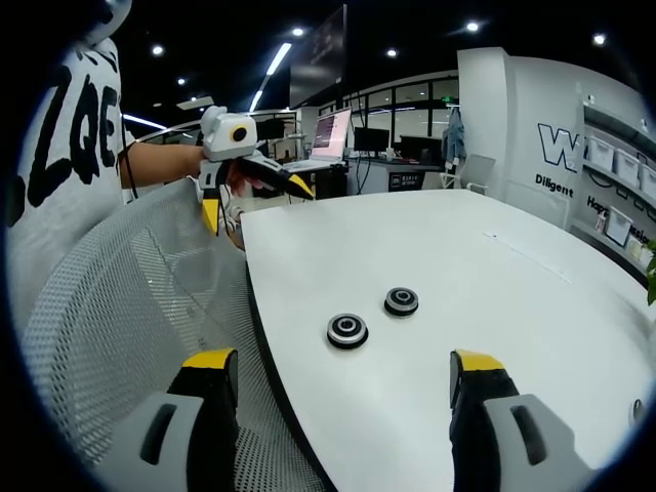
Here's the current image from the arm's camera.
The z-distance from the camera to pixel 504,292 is 280 millimetres.
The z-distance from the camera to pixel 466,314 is 251 millimetres.
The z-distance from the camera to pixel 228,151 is 253 millimetres.
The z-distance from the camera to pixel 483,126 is 1704 millimetres.
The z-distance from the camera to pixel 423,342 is 218 millimetres.
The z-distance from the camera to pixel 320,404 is 160 millimetres.
